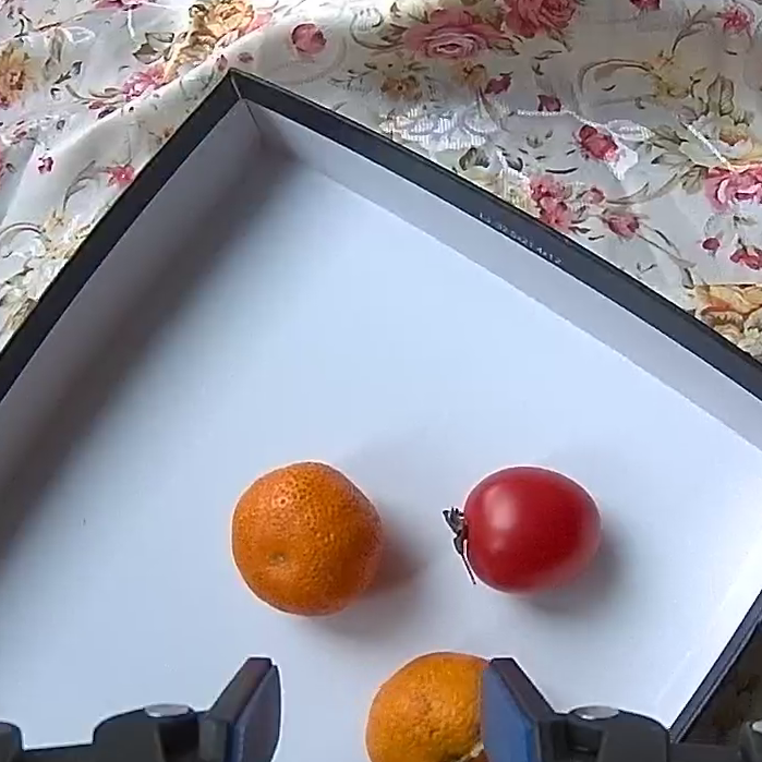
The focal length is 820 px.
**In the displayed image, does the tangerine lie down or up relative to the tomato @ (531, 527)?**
Down.

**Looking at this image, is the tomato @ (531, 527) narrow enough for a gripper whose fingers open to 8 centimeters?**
Yes.

